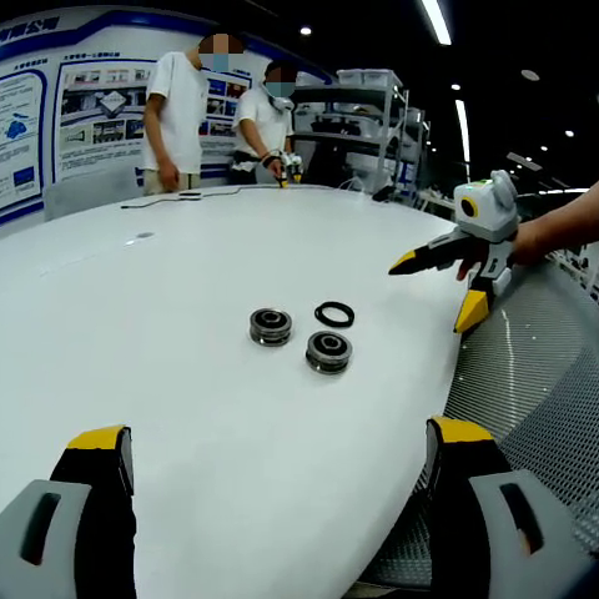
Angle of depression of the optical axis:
30 deg
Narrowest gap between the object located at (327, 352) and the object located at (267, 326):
2.3 centimetres
